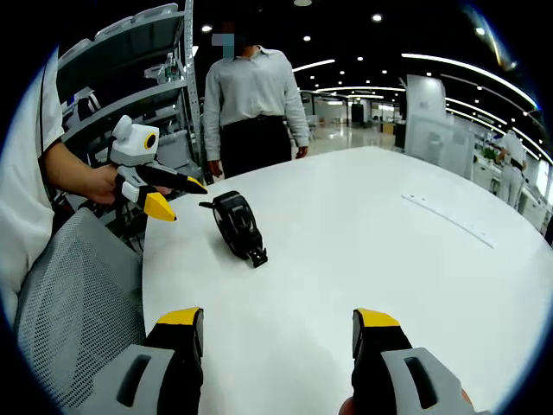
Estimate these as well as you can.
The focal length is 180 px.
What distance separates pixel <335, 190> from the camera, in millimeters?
About 445 millimeters from the camera.
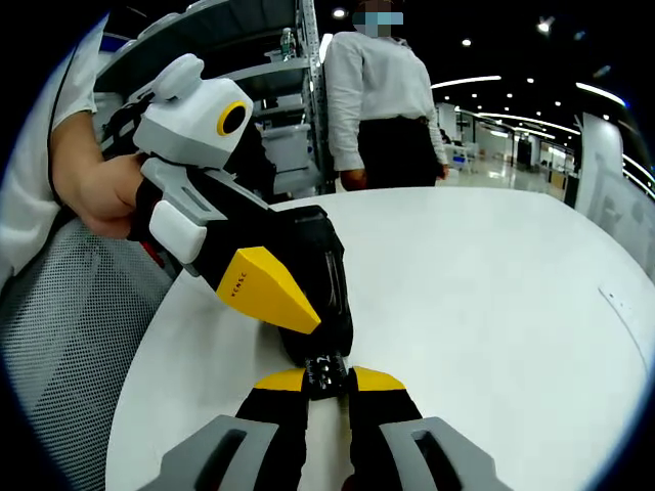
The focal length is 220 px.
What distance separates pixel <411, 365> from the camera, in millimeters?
About 133 millimeters from the camera.
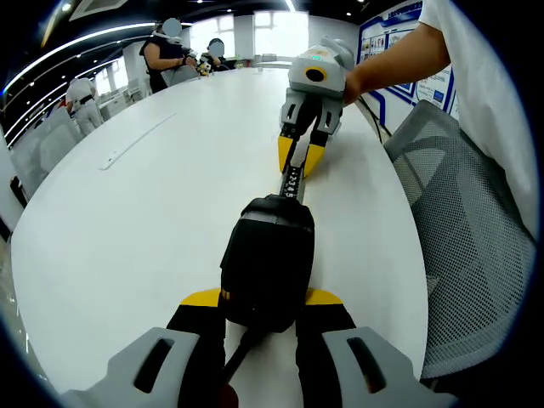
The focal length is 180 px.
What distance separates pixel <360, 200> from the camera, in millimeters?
About 218 millimeters from the camera.
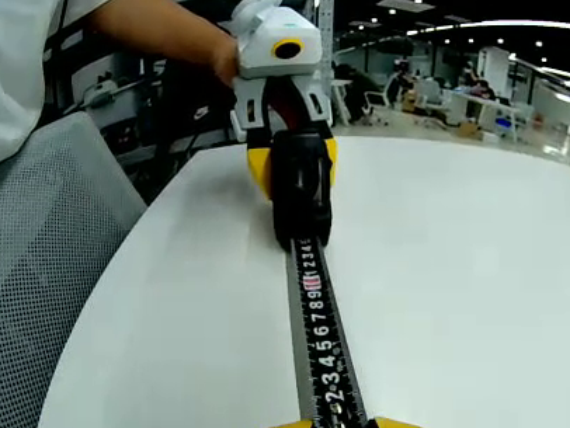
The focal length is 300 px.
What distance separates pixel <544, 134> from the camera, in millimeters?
About 3588 millimeters from the camera.
